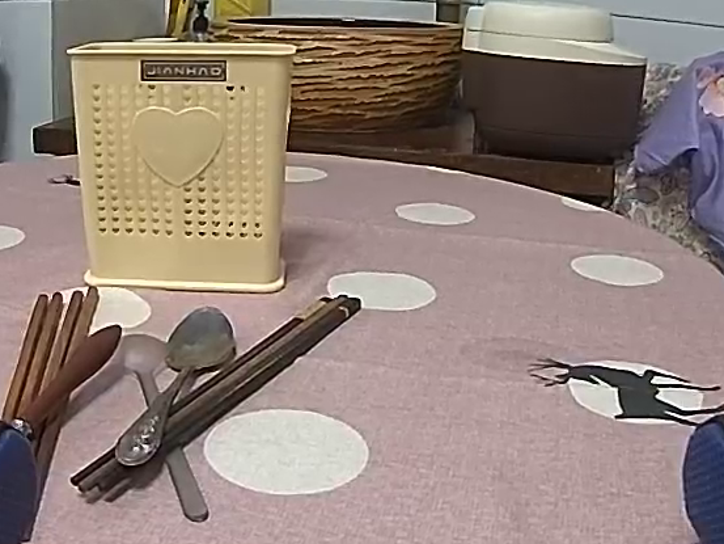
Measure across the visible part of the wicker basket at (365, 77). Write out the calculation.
True size ≈ 14.8 cm
Opposite edges: (341, 20), (341, 131)
Size in the image = 131 - 20 = 111 px
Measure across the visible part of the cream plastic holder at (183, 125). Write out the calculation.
True size ≈ 13.2 cm
Opposite edges: (79, 164), (283, 168)
Size in the image = √((283 - 79)² + (168 - 164)²) = 204 px
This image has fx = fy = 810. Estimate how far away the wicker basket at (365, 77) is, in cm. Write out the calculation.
Depth = focal length × true size / size in the image = 810 × 14.8 / 111 = 108.0 cm
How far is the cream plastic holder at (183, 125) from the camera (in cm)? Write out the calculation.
Depth = focal length × true size / size in the image = 810 × 13.2 / 204 = 52.4 cm
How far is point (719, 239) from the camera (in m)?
0.883
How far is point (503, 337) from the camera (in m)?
0.466
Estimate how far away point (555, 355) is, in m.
0.442
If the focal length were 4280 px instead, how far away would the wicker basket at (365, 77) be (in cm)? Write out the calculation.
Depth = focal length × true size / size in the image = 4280 × 14.8 / 111 = 570.7 cm
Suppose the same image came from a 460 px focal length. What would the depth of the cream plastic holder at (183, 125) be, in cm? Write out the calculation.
Depth = focal length × true size / size in the image = 460 × 13.2 / 204 = 29.8 cm
